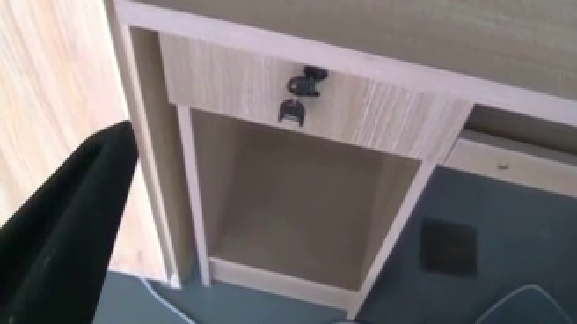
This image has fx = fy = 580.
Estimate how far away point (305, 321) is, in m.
1.155
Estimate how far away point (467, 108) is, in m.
0.514
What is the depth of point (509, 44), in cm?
49.2
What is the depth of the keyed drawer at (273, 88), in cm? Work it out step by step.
Physical size ~ 29.1 cm
Edges: (165, 64), (458, 131)
Apparent size = sqrt((458 - 165)**2 + (131 - 64)**2) = 301 px
Depth = focal length * physical size / apparent size = 580 * 29.1 / 301 = 56.1 cm
